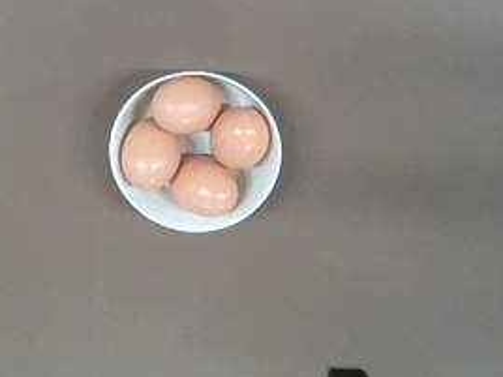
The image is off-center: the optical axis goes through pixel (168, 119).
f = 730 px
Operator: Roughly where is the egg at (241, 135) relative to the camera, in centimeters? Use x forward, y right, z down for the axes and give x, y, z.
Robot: (49.8, 5.0, 1.1)
